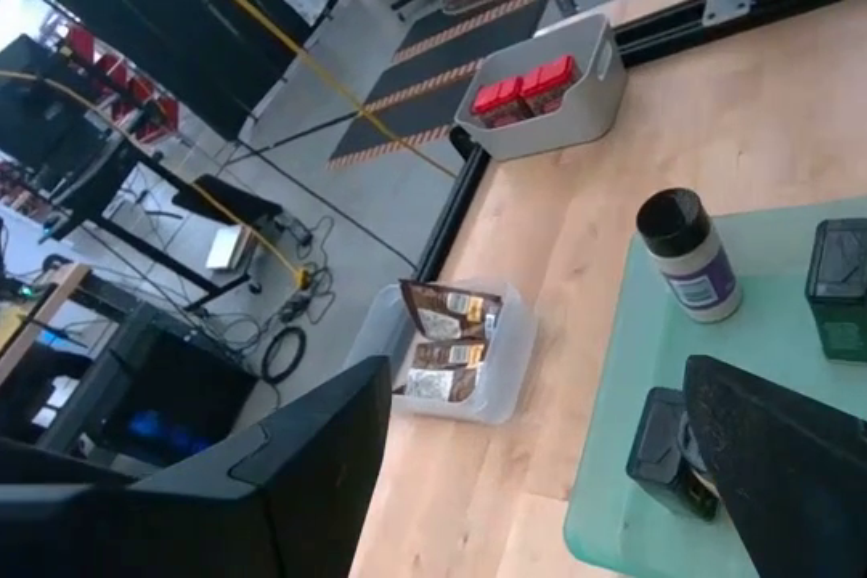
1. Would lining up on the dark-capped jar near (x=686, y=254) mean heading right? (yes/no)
Yes.
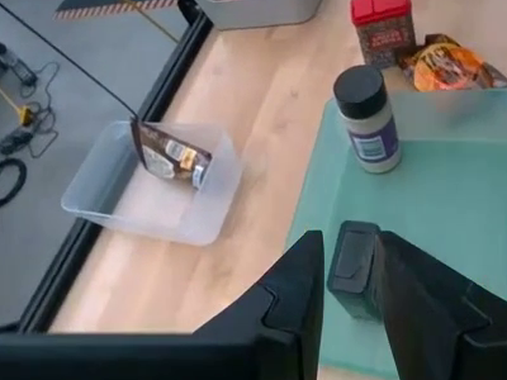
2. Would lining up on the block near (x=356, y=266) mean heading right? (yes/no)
Yes.
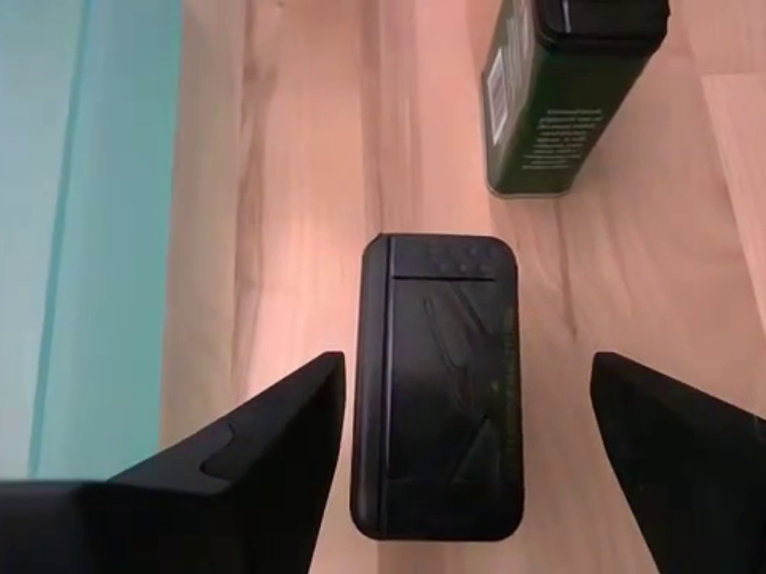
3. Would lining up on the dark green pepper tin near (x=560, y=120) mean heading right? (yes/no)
Yes.
